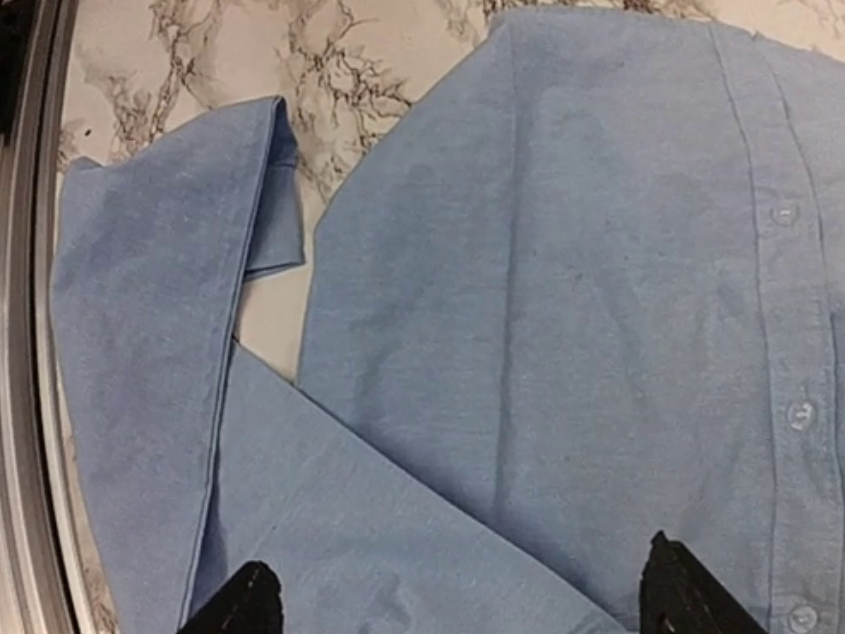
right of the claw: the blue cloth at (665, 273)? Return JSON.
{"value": true}
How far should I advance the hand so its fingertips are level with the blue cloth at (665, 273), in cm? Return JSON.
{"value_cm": 16.3}
